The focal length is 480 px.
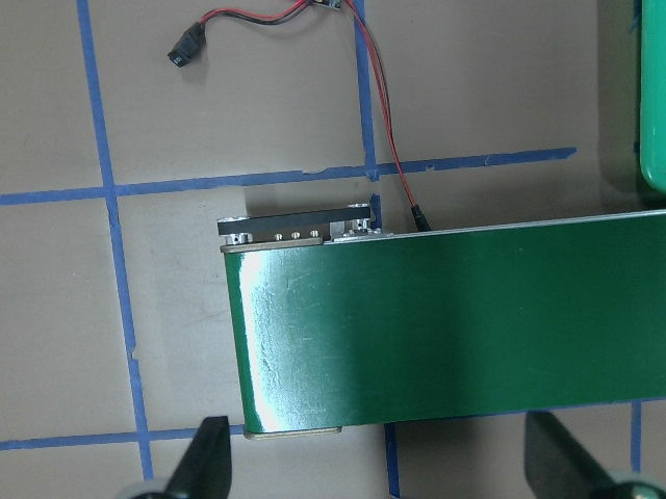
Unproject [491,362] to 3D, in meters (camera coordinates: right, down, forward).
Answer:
(0.124, 0.088, 0.383)

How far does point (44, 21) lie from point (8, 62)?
49 mm

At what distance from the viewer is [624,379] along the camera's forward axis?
1.265 ft

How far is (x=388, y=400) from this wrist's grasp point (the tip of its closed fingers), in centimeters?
23.6

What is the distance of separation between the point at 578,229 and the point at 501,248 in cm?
6.1

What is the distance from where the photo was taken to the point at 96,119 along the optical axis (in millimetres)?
428

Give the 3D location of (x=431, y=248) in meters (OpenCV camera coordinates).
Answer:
(0.074, -0.002, 0.372)

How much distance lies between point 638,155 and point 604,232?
0.378 ft

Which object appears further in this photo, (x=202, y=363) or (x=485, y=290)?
(x=202, y=363)

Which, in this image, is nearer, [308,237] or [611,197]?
[308,237]

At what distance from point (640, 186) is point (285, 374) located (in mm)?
357

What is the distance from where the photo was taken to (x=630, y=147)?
1.417 feet

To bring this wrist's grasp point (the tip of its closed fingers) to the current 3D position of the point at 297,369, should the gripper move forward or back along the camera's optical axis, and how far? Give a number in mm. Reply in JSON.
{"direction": "forward", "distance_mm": 223}

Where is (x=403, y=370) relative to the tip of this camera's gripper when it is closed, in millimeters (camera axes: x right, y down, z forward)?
(41, 37, 223)

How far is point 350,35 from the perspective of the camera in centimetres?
41.9

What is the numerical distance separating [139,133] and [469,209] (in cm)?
30.4

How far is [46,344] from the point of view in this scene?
0.455m

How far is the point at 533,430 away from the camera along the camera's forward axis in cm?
13.8

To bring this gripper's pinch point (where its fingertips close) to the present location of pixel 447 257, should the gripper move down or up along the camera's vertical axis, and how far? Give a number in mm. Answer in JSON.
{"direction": "up", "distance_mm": 53}

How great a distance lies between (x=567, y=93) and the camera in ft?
1.398

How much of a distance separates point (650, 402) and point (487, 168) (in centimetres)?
27.8

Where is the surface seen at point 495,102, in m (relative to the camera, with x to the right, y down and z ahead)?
(0.141, -0.132, 0.427)

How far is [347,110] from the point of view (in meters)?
0.428

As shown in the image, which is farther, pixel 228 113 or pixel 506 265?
pixel 228 113

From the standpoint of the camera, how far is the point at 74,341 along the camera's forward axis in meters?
0.455
